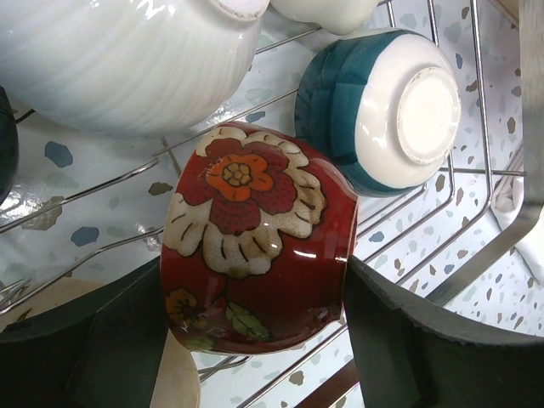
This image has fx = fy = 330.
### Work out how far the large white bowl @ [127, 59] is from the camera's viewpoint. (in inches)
3.9 inches.

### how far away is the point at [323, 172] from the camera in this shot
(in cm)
12.4 centimeters.

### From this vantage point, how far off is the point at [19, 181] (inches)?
7.2 inches.

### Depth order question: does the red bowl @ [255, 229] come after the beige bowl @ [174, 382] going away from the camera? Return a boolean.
False

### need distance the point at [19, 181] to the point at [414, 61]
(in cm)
23.2 centimeters.

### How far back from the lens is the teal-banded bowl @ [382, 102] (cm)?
18.3 centimeters.

